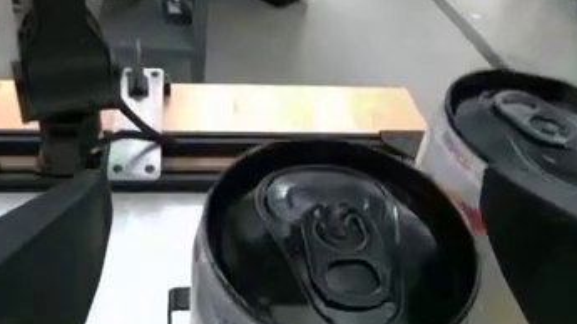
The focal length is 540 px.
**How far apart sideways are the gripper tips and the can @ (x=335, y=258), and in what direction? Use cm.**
Right: 0.8 cm.

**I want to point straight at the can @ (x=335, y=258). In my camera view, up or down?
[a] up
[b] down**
b

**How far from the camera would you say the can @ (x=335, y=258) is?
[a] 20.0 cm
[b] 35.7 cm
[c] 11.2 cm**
c

